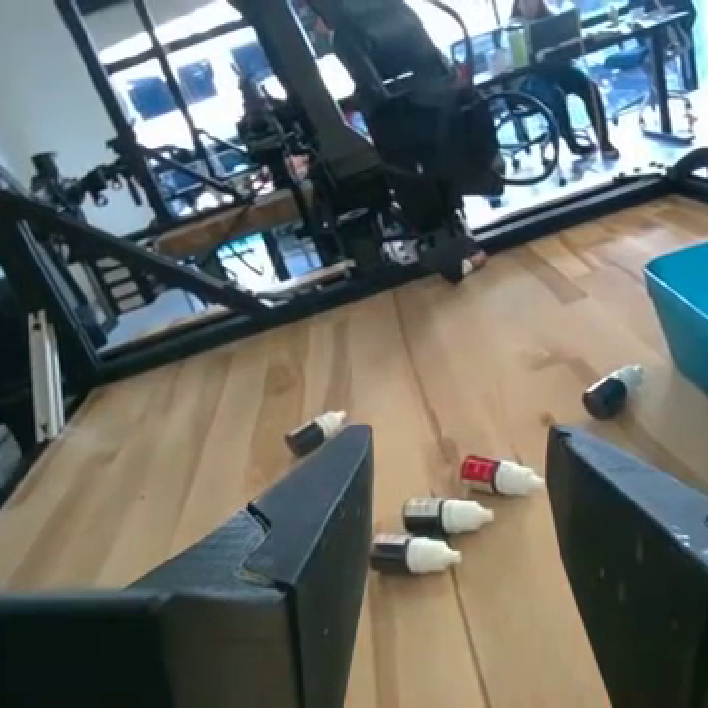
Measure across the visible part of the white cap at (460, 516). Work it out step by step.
Actual size: about 2.7 cm
Edges: (441, 516), (492, 516)
Size in the image = 492 - 441 = 51 px
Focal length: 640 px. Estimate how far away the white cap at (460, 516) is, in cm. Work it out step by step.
Depth = focal length * actual size / size in the image = 640 * 2.7 / 51 = 33.9 cm
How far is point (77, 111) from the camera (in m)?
3.37
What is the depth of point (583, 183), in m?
0.83
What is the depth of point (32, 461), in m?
0.62
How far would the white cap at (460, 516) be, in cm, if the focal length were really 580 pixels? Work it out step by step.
Depth = focal length * actual size / size in the image = 580 * 2.7 / 51 = 30.7 cm
